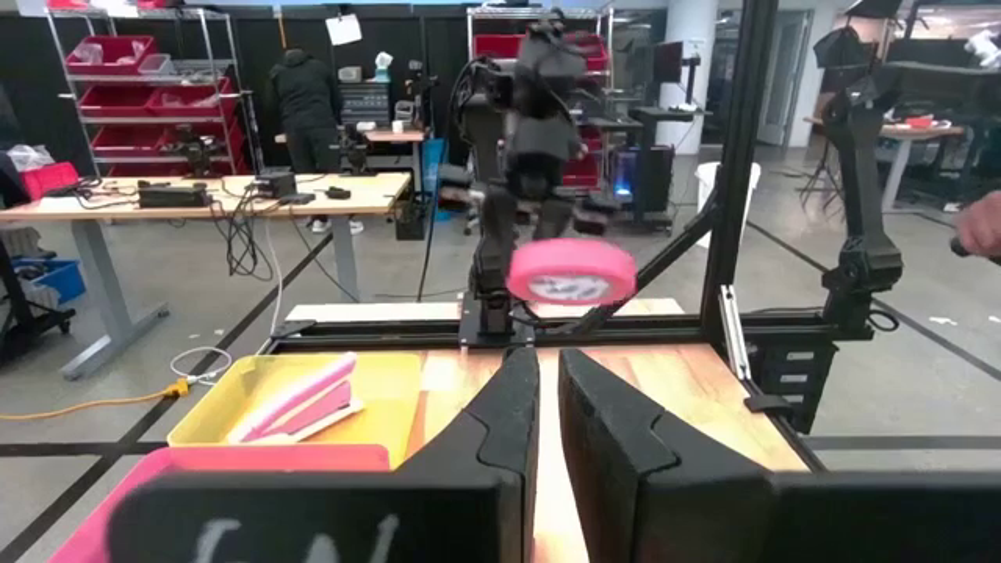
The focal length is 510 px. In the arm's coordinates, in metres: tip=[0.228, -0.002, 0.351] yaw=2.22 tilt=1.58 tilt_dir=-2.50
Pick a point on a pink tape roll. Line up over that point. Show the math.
Pink tape roll: at (568, 271)
Where the gripper would land: below the picture
Gap right in the picture ~ 0.044 m
Gap up in the picture ~ 0.312 m
Picture right, in the arm's axes = (cos(yaw), sin(yaw)) = (cos(2.22), sin(2.22)) = (-0.605, 0.797)
Picture up, in the arm's axes = (-sin(yaw), cos(yaw)) = (-0.797, -0.605)
Move = gap right * picture right + gap up * picture up = 0.044 * (-0.605, 0.797) + 0.312 * (-0.797, -0.605) = (-0.275, -0.154) m
Target = tip + move = (0.228, -0.002) + (-0.275, -0.154) = (-0.047, -0.156) m
Length of the move = sqrt((-0.275)**2 + (-0.154)**2) = 0.315 m
Lined up before moving (within 0.02 m)? 0.315 >= 0.02, so no
